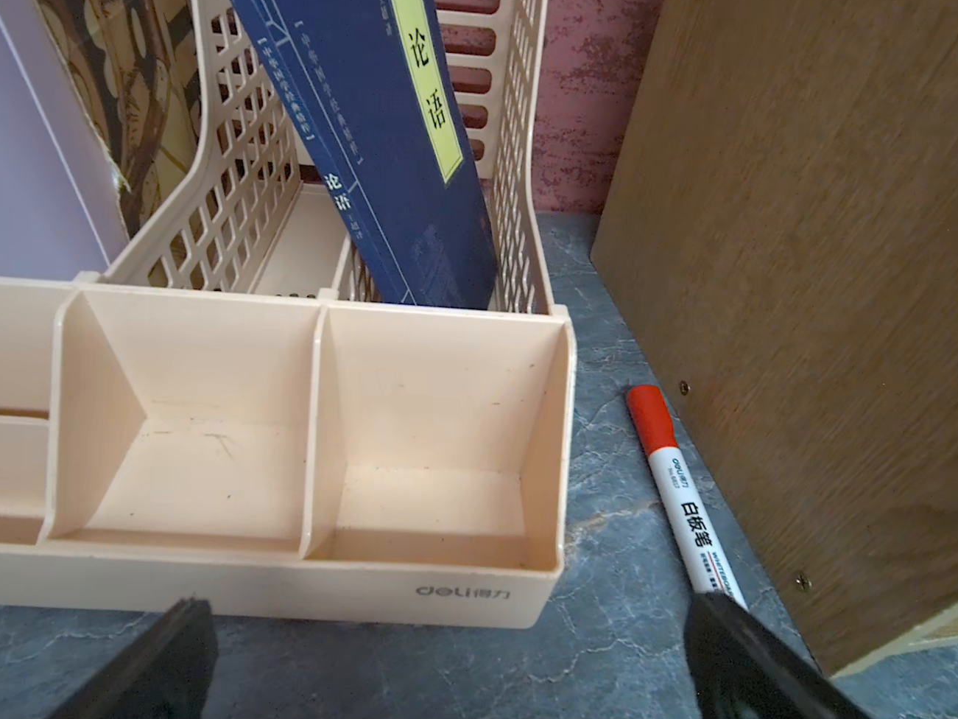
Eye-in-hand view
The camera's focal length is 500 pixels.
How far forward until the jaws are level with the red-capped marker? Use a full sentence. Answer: Counting only the direction the gripper points, the red-capped marker is ahead of the jaw tips by 0.078 m.
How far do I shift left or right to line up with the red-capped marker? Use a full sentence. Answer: The left/right displacement of the red-capped marker relative to the tool tip is 0.102 m right.
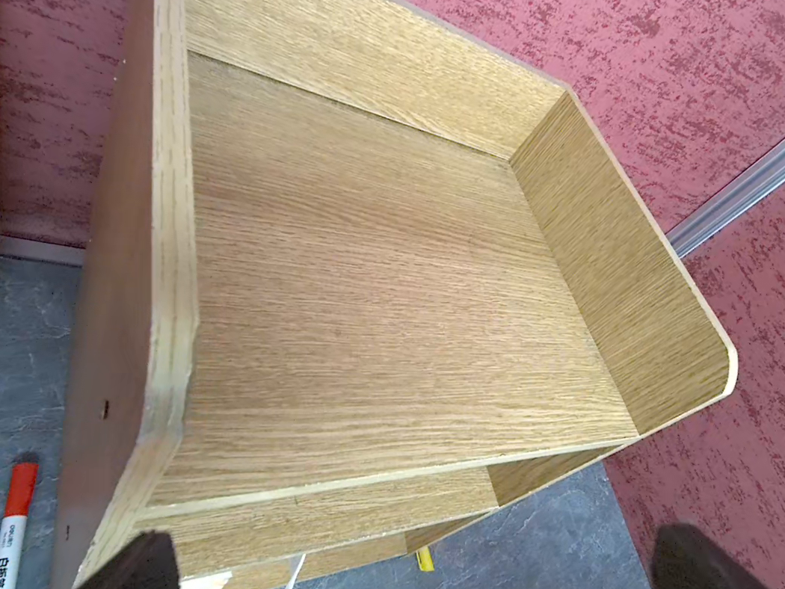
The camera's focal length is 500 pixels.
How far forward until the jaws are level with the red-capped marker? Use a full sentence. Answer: Counting only the direction the gripper points, the red-capped marker is ahead of the jaw tips by 0.228 m.
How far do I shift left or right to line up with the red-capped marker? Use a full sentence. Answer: The left/right displacement of the red-capped marker relative to the tool tip is 0.312 m left.
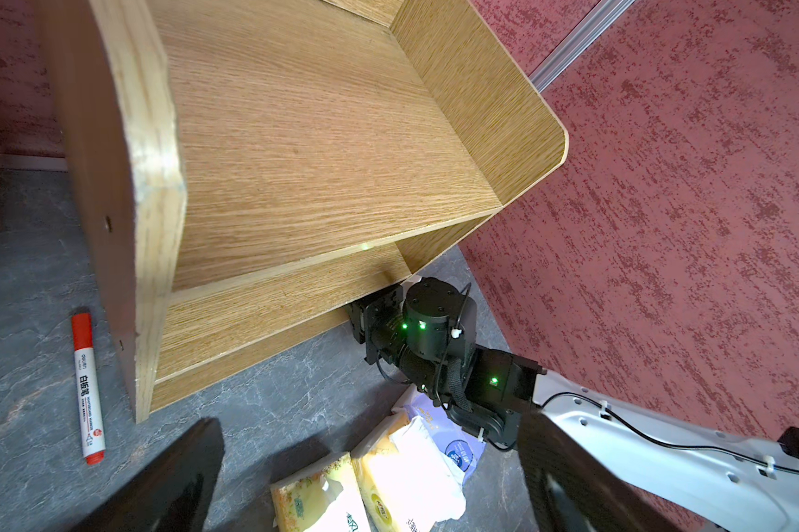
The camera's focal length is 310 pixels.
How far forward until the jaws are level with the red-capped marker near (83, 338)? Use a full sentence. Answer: Counting only the direction the gripper points, the red-capped marker is ahead of the jaw tips by 0.199 m.
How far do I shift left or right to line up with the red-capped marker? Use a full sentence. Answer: The left/right displacement of the red-capped marker relative to the tool tip is 0.310 m left.
